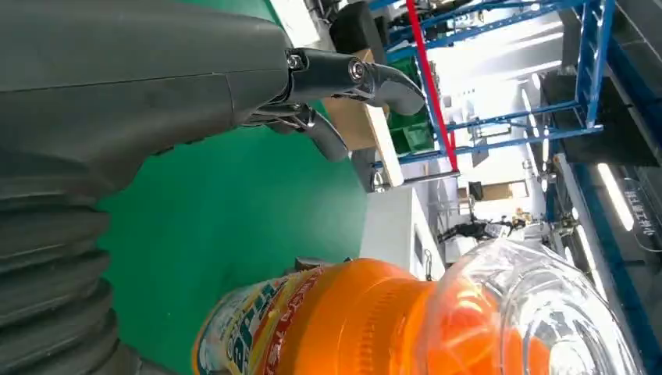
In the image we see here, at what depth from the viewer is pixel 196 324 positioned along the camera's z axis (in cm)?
39.8

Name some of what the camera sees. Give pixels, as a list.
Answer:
- clear cap (539, 313)

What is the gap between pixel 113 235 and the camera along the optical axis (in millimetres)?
329

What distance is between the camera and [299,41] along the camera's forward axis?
0.77 meters
